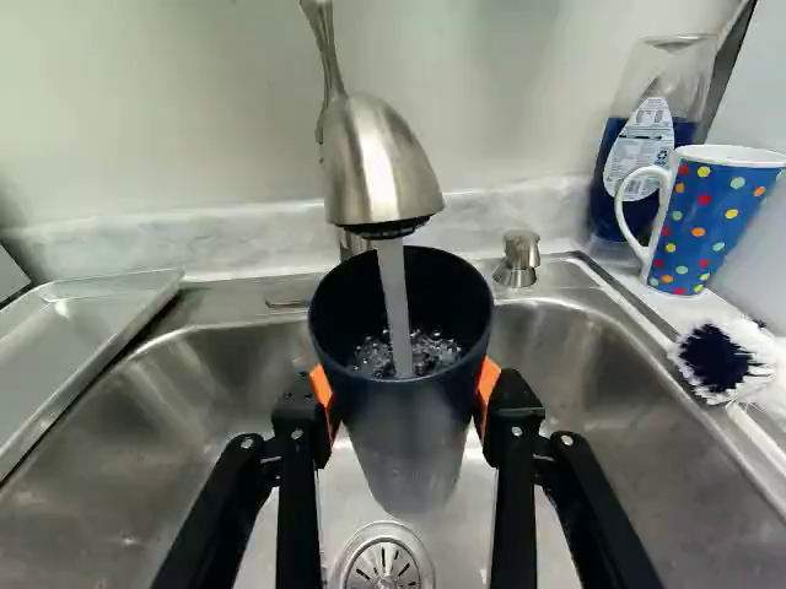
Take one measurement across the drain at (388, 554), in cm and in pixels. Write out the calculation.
Physical size ≈ 10.3 cm
Edge pixels: (339, 554), (428, 554)
Apparent size = 428 − 339 = 89 px
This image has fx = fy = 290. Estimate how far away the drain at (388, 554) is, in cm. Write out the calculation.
Depth = focal length × physical size / apparent size = 290 × 10.3 / 89 = 33.6 cm
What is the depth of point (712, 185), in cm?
26.0
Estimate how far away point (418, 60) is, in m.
0.34
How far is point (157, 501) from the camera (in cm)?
32.5
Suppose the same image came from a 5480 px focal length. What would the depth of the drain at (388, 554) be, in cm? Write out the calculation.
Depth = focal length × physical size / apparent size = 5480 × 10.3 / 89 = 634.2 cm
